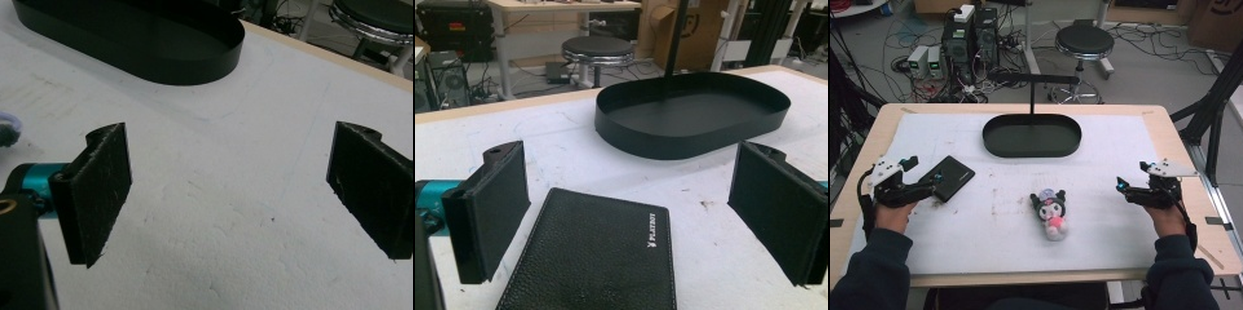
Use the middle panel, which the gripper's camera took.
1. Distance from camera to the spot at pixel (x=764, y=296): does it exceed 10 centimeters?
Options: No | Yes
Yes
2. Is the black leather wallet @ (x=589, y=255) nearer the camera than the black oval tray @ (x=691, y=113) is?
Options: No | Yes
Yes
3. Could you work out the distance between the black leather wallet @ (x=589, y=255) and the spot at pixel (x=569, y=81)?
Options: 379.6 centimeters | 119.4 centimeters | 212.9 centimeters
212.9 centimeters
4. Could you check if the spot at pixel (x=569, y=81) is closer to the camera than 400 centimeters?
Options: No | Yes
Yes
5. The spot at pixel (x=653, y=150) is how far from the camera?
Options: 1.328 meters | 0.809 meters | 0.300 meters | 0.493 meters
0.300 meters
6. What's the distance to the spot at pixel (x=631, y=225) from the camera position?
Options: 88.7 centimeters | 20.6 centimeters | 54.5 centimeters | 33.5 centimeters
20.6 centimeters
